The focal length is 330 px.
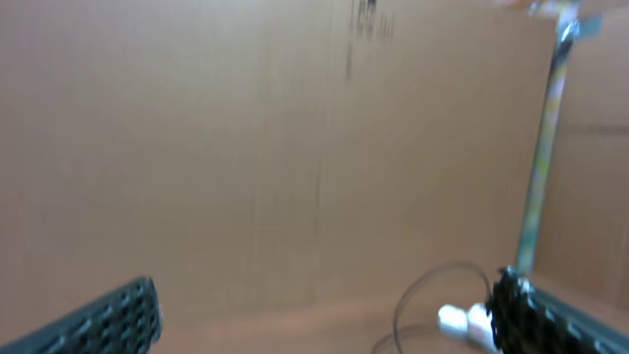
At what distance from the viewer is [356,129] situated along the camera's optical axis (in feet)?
2.40

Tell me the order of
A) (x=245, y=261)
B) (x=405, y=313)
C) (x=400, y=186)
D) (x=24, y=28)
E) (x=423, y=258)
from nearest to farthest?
(x=24, y=28) → (x=245, y=261) → (x=405, y=313) → (x=400, y=186) → (x=423, y=258)

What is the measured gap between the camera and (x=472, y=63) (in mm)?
832

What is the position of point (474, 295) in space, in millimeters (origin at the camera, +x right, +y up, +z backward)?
(410, -304, -824)

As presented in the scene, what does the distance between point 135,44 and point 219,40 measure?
0.463 feet

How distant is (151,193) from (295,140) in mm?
293

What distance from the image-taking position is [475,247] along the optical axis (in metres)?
0.93

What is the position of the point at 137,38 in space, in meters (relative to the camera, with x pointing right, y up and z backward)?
(-0.302, 0.237, -0.553)

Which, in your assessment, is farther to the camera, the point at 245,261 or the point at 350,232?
the point at 350,232

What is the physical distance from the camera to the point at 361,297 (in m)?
0.79

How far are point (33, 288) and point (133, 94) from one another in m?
0.37

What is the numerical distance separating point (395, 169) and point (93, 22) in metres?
0.66

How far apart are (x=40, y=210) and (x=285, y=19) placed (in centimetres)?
55.0

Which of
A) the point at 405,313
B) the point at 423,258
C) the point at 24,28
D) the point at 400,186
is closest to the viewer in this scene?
the point at 24,28

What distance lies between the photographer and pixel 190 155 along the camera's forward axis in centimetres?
60.8

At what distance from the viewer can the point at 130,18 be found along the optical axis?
0.55m

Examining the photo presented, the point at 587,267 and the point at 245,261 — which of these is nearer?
the point at 245,261

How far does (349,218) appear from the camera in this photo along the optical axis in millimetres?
757

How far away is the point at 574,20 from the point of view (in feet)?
3.04

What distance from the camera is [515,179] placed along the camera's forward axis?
3.117ft

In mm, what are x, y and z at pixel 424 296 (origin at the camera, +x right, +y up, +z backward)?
(276, -299, -809)

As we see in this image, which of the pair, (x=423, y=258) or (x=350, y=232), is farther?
(x=423, y=258)

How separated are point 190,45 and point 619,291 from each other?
1.16 meters
